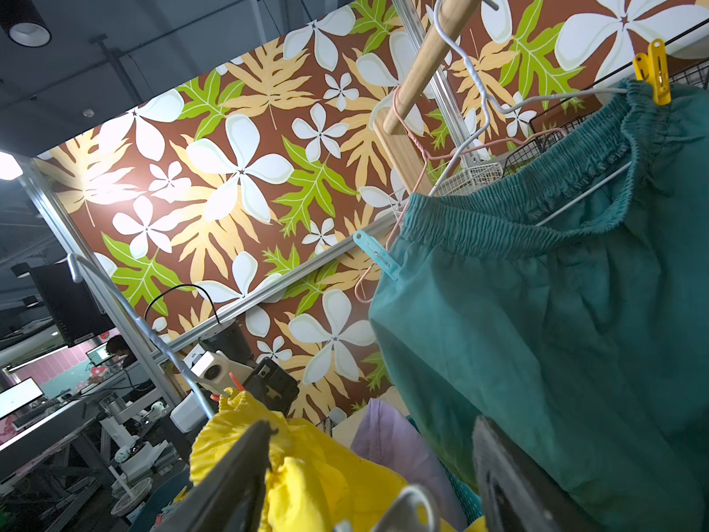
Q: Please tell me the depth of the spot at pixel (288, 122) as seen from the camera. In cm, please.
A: 81.4
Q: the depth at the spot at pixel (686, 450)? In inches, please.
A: 10.4
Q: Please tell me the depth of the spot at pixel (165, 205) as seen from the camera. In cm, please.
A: 78.6
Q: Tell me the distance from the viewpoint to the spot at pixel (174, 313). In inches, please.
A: 31.9
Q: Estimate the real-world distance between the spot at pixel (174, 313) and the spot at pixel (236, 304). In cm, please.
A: 16.5
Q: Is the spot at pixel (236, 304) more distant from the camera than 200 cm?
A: No
